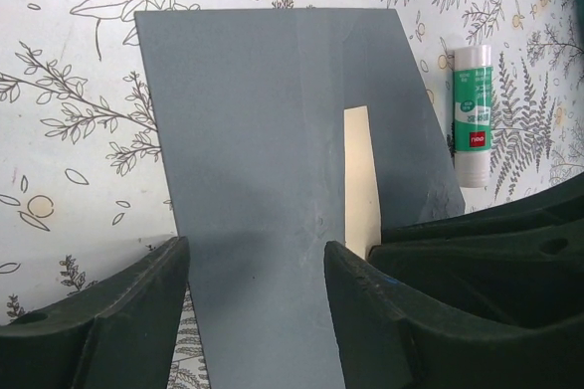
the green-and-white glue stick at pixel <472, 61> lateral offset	right 12.2 centimetres
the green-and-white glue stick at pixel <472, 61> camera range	21.8 centimetres
